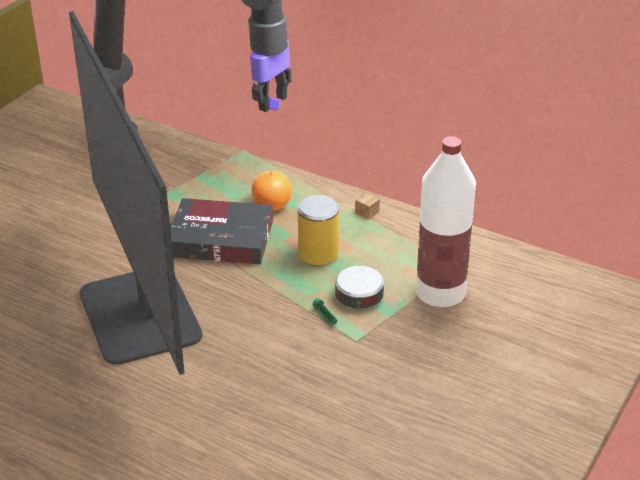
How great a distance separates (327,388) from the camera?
6.325 ft

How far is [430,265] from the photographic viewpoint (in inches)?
80.30

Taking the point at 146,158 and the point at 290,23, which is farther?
the point at 290,23

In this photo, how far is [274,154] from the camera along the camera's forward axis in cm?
400.1

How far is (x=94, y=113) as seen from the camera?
199.5cm

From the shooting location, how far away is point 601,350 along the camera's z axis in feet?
6.552

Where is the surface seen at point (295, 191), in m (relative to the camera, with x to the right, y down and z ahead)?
(-0.048, -0.095, 2.364)

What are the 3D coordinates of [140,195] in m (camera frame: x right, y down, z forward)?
(-0.262, -0.065, 1.756)

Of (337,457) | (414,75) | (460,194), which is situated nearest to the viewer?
(337,457)

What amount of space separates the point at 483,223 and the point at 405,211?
4.659ft

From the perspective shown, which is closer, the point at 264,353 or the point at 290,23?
the point at 264,353

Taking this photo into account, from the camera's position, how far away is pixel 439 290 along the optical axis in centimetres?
206.3

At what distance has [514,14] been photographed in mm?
4805

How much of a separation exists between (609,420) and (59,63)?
313.4cm

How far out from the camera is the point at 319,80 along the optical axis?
14.407 feet

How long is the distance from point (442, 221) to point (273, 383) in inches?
15.04

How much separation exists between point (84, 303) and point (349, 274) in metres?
0.462

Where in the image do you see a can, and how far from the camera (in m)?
[318,230], 2.123 m
